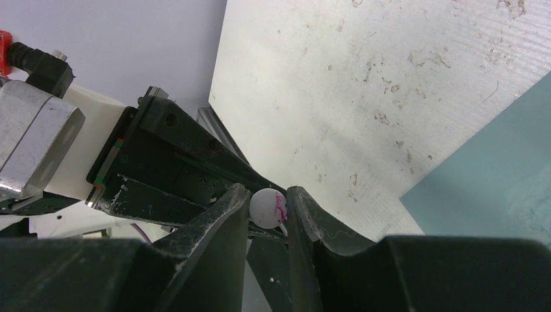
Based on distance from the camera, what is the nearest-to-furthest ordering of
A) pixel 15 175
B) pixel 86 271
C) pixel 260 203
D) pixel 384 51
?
pixel 86 271 < pixel 15 175 < pixel 260 203 < pixel 384 51

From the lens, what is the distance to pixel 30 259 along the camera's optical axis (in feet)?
0.10

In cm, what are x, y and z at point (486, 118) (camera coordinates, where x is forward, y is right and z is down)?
(21.9, 16.8, -2.9)

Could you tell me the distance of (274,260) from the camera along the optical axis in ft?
1.60

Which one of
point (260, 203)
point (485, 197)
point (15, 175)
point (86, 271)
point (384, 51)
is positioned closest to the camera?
point (86, 271)

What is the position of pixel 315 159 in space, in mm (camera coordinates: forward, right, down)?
(392, 58, 6)

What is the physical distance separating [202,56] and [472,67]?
1.927ft

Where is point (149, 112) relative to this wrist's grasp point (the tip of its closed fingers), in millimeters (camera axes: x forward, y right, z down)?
(13, -68, -43)

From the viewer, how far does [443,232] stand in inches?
9.83

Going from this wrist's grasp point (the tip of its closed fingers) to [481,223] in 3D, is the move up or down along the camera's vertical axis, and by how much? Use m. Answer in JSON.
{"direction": "down", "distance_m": 0.037}

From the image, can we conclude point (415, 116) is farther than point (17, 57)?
Yes

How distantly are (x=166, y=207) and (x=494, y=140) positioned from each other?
242 millimetres

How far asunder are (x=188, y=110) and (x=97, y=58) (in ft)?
0.78

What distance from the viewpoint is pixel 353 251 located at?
64 mm

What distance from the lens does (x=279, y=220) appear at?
0.475 feet

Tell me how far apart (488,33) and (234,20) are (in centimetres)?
47.2

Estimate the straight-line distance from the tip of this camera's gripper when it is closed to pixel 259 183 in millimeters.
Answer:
46

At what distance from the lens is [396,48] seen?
0.28 m

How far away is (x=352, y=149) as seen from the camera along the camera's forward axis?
1.100 ft

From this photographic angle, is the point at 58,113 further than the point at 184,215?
No

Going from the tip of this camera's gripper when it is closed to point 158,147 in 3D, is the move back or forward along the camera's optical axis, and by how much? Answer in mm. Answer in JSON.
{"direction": "forward", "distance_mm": 24}

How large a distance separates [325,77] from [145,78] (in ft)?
1.53

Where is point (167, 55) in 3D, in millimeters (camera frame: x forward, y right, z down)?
(640, -242, -228)

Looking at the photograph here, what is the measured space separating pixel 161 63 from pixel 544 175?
0.67m

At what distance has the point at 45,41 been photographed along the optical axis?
52.2 centimetres

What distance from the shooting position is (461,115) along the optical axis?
0.23 metres

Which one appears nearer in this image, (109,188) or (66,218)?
(109,188)
